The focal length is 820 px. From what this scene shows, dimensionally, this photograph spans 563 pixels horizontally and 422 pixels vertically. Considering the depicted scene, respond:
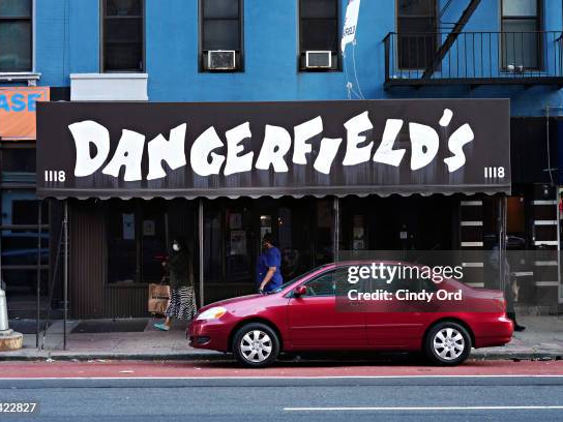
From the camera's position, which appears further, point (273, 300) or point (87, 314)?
point (87, 314)

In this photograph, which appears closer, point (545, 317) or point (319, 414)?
point (319, 414)

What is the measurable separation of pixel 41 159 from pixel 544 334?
9528mm

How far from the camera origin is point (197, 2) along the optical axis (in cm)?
1718

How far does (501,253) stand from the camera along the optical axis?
14194mm

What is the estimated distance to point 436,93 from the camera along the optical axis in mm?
17200

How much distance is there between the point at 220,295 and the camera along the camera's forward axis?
17136mm

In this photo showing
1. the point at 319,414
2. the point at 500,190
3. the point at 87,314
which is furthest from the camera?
the point at 87,314

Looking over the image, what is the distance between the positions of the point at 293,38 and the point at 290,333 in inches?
302

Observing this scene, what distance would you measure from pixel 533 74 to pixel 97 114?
30.1ft

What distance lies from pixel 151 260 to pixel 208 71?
13.6 ft

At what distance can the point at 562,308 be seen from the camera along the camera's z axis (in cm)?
1726

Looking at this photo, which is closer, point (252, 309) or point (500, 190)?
point (252, 309)

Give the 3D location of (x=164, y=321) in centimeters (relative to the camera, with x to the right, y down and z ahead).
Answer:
(-239, 224, 1655)

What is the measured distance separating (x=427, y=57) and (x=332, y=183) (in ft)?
15.8

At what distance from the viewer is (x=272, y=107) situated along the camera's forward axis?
14.3 m

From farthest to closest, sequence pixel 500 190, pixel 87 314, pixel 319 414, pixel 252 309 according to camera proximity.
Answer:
1. pixel 87 314
2. pixel 500 190
3. pixel 252 309
4. pixel 319 414

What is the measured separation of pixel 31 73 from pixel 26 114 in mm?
855

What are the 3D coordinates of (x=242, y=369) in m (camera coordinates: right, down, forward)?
(-0.56, 2.29, 11.75)

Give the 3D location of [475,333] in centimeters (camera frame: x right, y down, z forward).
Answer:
(283, 179, 1192)

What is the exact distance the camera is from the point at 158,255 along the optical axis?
17115 millimetres

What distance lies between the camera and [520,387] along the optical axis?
1014 centimetres

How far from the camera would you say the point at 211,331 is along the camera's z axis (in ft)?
38.6
